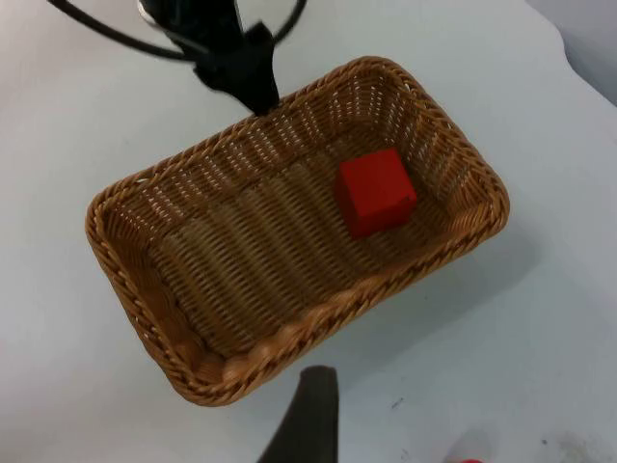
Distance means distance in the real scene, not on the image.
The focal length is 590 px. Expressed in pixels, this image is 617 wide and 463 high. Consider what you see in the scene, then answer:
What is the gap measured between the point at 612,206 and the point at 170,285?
40.1 cm

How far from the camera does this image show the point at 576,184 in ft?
1.798

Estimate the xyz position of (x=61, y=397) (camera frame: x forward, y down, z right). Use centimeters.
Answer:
(47.0, 11.9, -19.5)

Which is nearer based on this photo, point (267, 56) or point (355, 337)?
point (267, 56)

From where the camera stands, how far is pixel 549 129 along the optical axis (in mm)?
572

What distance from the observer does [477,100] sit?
58.5cm

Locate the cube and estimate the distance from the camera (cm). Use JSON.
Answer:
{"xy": [377, 190], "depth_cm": 46.8}

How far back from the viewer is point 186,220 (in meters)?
0.516

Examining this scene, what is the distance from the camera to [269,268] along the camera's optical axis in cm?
50.0

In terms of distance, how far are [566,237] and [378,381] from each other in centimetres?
21.5

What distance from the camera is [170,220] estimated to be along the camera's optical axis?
51.0 cm

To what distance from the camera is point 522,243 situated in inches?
20.62

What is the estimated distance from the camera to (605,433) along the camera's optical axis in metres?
0.460

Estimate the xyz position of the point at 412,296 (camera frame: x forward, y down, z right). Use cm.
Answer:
(50.4, 4.2, 9.0)

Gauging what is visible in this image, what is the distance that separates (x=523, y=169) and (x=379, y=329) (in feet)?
0.692

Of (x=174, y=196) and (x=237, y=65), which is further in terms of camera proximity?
(x=174, y=196)

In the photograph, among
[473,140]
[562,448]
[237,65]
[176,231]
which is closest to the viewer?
[237,65]

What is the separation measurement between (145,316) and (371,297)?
0.167 m
